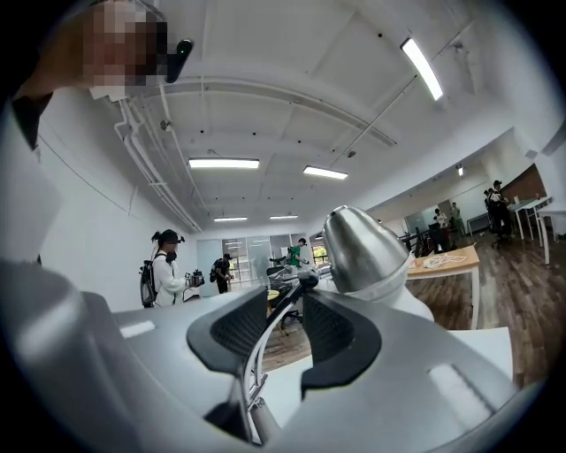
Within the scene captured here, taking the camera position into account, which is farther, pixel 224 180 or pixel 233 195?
pixel 233 195

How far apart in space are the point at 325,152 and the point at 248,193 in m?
3.000

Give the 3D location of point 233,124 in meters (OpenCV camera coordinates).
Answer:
(-1.011, -1.887, 2.076)

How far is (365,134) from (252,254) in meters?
5.396

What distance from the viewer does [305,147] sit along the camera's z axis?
2.991m

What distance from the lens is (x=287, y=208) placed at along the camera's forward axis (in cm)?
645.5

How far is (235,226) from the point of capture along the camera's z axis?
5.512 meters

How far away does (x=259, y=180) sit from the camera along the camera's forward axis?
4129 millimetres

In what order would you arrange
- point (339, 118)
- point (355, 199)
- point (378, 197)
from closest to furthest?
point (339, 118)
point (378, 197)
point (355, 199)

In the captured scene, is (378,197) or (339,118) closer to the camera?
(339,118)

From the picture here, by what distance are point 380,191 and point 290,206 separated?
4006mm

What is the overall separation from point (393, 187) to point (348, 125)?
6.743 ft

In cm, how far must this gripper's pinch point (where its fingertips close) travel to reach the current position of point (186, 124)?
310.7

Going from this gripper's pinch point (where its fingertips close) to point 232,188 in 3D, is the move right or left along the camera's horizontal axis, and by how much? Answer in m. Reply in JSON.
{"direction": "left", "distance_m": 1.840}

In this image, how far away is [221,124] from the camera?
2.012 m

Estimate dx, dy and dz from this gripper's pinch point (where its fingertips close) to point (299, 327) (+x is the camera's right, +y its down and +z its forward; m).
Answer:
(0.212, 1.587, 1.665)

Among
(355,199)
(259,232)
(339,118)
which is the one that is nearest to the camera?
(339,118)

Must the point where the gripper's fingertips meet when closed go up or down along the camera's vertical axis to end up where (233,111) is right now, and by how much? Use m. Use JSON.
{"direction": "up", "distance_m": 2.011}

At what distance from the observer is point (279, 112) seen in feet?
6.611

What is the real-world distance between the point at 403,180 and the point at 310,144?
254.5 centimetres

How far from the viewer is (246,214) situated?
601.7cm

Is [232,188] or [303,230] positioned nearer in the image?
[232,188]

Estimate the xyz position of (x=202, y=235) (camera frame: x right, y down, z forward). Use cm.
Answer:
(-357.9, 52.1, 514.8)

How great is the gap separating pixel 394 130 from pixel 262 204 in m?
5.368

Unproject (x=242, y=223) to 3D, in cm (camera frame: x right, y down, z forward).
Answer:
(-189.5, -1.2, 561.3)

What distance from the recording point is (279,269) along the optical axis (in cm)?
258.1

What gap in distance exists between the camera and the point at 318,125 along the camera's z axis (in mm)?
2361
